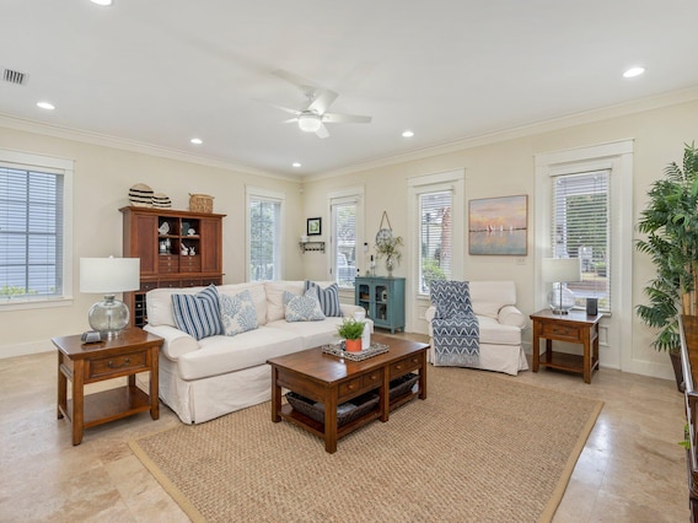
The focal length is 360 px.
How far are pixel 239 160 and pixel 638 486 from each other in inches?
242

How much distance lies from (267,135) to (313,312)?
8.15ft

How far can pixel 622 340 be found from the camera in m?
3.85

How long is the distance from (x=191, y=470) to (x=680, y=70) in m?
4.88

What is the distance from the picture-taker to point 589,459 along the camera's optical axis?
2.25 m

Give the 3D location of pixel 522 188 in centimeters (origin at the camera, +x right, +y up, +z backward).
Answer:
(219, 92, -453)

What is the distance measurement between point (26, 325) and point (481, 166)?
6.11 m

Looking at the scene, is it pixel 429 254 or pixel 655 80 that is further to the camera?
pixel 429 254

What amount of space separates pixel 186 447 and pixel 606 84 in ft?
15.2

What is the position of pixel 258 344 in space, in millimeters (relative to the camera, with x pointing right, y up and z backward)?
(-779, -717, -3155)

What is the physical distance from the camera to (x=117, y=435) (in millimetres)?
2588

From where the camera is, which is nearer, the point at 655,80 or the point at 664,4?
the point at 664,4

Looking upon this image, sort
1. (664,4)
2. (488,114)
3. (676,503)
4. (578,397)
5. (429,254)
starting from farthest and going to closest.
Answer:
(429,254), (488,114), (578,397), (664,4), (676,503)

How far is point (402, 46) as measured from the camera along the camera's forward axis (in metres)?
2.78

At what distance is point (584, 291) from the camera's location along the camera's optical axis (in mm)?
4120

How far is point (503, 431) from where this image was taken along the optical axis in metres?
2.58

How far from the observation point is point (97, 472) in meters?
2.15

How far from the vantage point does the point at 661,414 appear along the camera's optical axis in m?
2.82

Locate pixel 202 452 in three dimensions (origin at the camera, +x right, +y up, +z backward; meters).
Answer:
(-0.94, -1.23, -2.36)

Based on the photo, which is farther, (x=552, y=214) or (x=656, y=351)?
(x=552, y=214)

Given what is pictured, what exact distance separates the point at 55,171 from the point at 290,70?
141 inches

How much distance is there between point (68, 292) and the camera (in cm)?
475

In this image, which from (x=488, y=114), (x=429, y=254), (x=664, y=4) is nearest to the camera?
(x=664, y=4)
